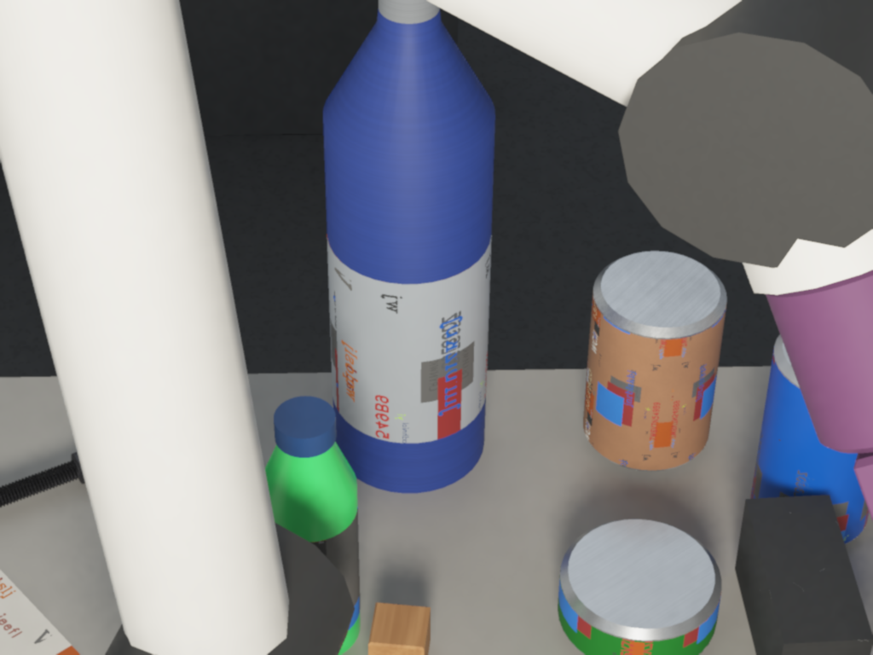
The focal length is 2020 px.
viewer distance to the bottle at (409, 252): 1034 millimeters.
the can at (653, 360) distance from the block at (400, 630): 206 millimeters.
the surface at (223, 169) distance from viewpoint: 2662 millimeters.
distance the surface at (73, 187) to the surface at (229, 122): 2016 millimeters.
